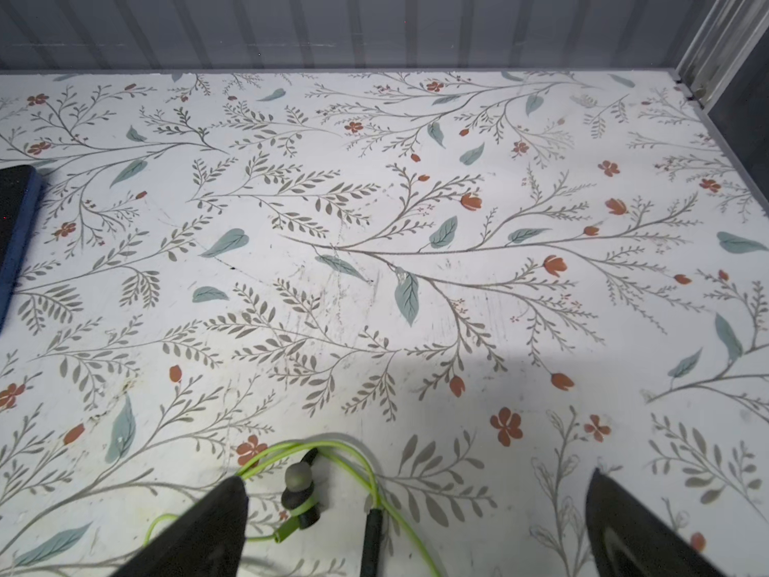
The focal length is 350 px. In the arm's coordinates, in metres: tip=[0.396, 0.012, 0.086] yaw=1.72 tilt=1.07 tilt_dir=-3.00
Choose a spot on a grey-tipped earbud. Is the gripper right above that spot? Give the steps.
Grey-tipped earbud: pixel (296, 478)
Going straight down, the gripper lands at: (420, 521)
Error right in the image ≈ -0.054 m
Error up in the image ≈ 0.013 m
Image right, in the arm's axes = (cos(yaw), sin(yaw)) = (cos(1.72), sin(1.72)) = (-0.149, 0.989)
Image up, in the arm's axes = (-sin(yaw), cos(yaw)) = (-0.989, -0.149)
Move = error right × image right + error up × image up = -0.054 × (-0.149, 0.989) + 0.013 × (-0.989, -0.149) = (-0.005, -0.055) m
New position = tip + move = (0.396, 0.012) + (-0.005, -0.055) = (0.391, -0.043) m
Distance to move = √((-0.005)² + (-0.055)²) = 0.055 m
Lined up (within 0.02 m)? 0.055 ≥ 0.02, so no
